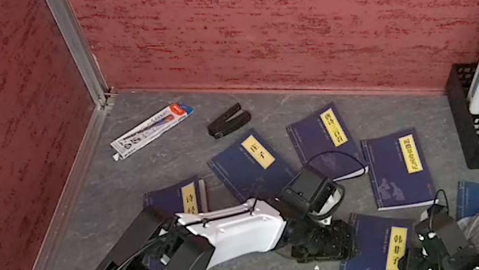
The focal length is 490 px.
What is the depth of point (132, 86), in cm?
126.9
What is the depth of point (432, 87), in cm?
125.7
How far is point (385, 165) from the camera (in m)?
1.082
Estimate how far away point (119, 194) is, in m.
1.043
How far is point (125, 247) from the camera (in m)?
0.521
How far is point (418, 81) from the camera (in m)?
1.231
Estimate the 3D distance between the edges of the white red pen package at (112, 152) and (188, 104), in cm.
20.7
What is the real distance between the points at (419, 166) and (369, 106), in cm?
22.6
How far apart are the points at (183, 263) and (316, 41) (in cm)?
74.3
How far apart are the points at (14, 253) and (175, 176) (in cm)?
33.2
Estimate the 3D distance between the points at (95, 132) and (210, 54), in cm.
34.0
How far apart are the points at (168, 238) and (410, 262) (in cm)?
45.1
